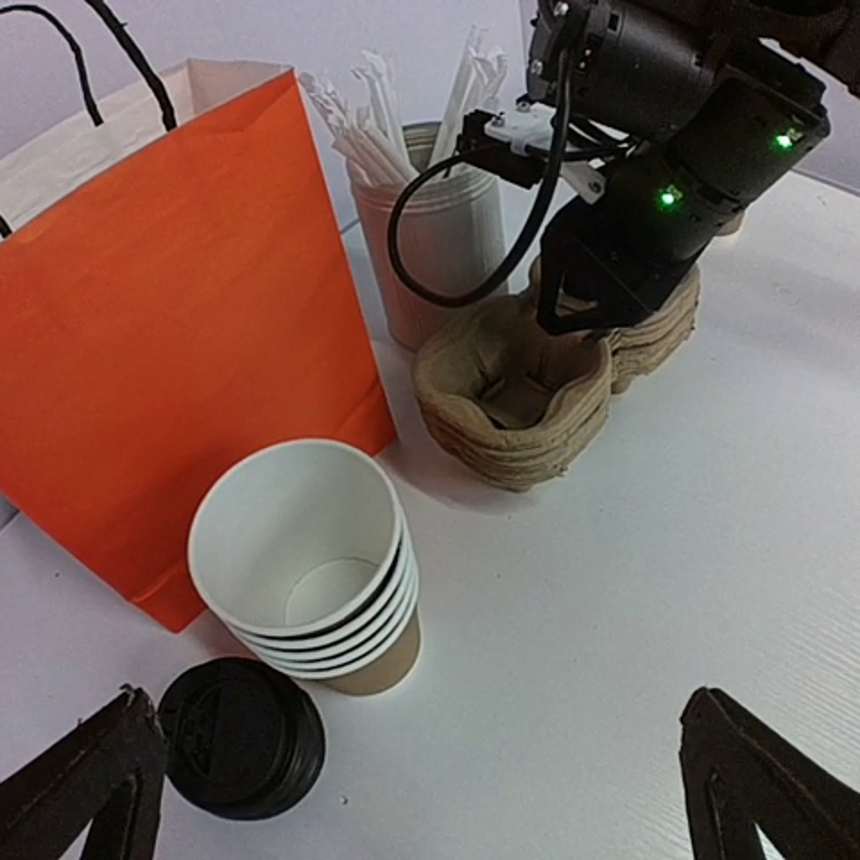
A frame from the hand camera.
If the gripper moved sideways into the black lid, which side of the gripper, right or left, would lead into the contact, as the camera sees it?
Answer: Left.
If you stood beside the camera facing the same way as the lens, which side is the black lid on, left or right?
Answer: Left.
